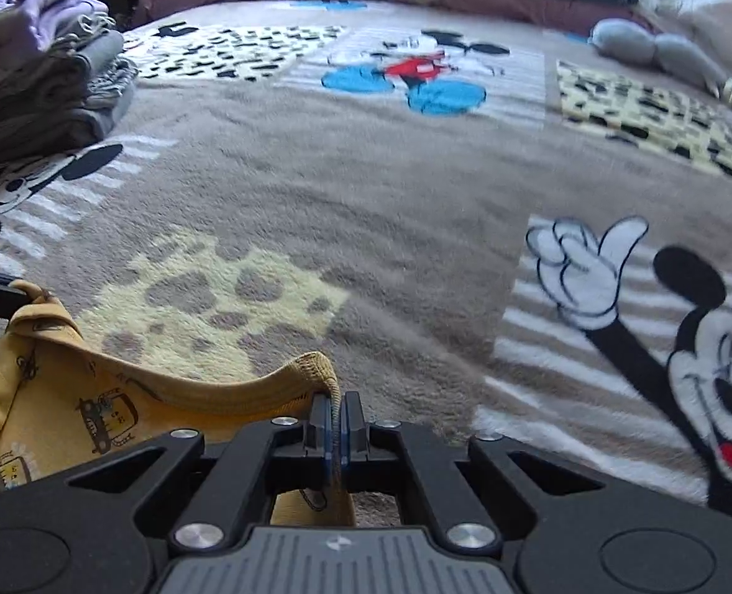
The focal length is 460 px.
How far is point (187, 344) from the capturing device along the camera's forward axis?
0.224 meters

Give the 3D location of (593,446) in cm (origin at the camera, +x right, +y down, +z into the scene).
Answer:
(10.2, 6.6, 18.0)

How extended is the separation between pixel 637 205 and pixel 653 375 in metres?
0.165

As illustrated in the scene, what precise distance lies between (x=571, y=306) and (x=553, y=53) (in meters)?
0.566

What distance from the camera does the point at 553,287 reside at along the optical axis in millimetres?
249

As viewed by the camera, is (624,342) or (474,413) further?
(624,342)

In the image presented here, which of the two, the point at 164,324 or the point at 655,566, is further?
the point at 164,324

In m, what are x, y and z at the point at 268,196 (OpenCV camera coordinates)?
(-0.067, -0.070, 0.312)

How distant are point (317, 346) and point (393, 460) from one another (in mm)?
133

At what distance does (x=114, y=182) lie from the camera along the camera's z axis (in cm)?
33.6

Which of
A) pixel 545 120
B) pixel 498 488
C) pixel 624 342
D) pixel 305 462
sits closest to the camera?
pixel 498 488

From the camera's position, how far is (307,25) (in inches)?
28.22

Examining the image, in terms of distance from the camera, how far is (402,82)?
0.473 meters

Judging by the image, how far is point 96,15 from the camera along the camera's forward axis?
0.387 metres

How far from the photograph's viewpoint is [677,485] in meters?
0.161

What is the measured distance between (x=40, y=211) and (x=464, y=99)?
416 mm

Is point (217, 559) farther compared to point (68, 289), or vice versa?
point (68, 289)

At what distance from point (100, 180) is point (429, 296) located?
29.2cm

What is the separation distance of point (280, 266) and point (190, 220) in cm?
8.5

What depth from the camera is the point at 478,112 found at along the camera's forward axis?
0.417 metres

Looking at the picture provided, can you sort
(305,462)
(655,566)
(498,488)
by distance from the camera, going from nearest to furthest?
(655,566)
(498,488)
(305,462)

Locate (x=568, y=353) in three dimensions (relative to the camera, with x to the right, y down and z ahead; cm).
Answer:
(10.2, 2.8, 21.7)

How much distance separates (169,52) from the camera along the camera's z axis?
649 millimetres
